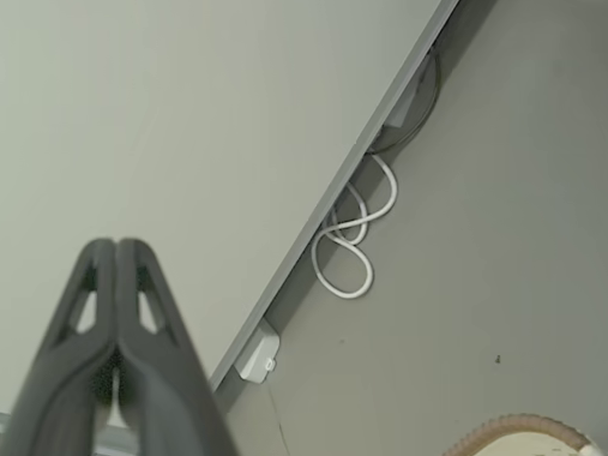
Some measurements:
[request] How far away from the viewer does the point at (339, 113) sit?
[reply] approximately 31.3 in
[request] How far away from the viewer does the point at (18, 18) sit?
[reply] approximately 23.4 in
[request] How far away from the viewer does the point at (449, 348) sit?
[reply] approximately 28.0 in
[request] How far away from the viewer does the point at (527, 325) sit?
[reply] approximately 25.3 in
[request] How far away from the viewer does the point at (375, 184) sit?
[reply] approximately 35.5 in
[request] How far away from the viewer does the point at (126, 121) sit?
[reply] approximately 27.6 in
